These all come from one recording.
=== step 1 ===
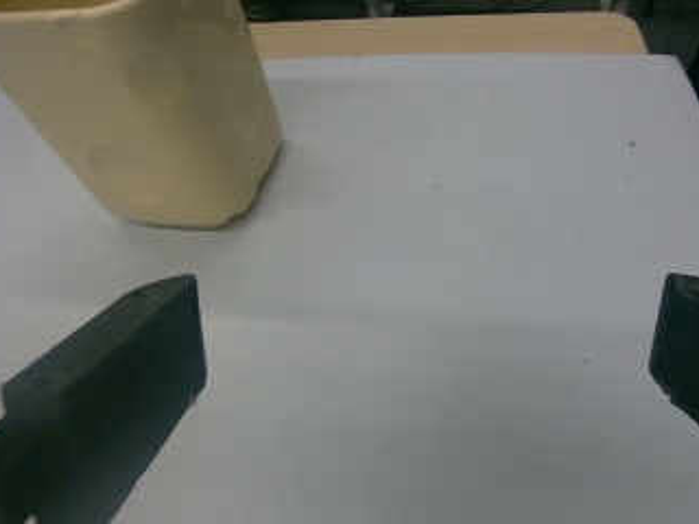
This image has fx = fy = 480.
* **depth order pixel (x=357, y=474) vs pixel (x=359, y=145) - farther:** Pixel (x=359, y=145).
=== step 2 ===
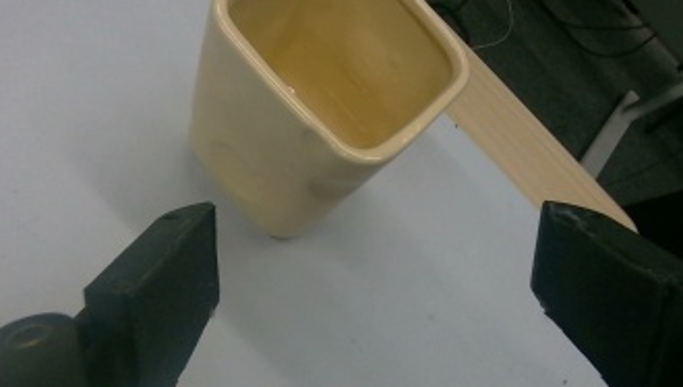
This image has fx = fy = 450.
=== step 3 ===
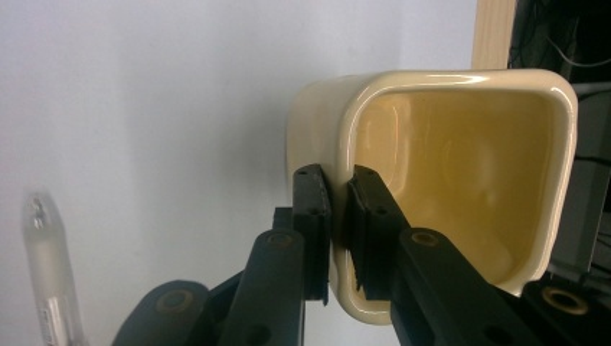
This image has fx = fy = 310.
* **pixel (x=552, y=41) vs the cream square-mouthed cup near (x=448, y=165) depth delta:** 1411 millimeters.
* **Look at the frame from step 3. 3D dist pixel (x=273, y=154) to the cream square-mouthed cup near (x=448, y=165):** 113 millimeters.
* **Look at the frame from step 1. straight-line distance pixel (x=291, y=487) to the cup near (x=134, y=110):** 147 millimeters.
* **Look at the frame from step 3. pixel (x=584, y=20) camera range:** 1404 millimeters.
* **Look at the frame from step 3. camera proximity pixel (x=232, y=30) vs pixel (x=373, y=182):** Pixel (x=373, y=182).
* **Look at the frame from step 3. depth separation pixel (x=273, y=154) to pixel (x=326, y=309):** 46 millimeters.
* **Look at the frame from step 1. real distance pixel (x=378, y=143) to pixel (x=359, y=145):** 11 millimeters.
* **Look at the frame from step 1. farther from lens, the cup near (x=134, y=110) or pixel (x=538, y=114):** Pixel (x=538, y=114).
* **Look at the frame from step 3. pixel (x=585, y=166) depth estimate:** 1350 millimeters.
